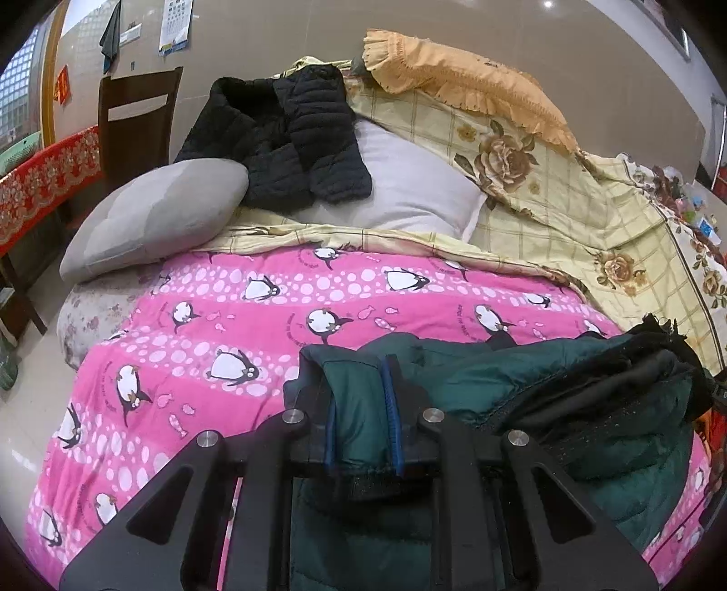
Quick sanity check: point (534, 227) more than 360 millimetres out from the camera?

yes

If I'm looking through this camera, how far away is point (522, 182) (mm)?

Close to 672 millimetres.

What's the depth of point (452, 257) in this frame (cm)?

Looks like 40.7 centimetres.

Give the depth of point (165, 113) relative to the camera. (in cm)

Depth: 68.8 centimetres.

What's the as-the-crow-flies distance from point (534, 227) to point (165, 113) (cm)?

Best guess: 134.8 centimetres.

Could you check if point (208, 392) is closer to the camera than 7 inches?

no

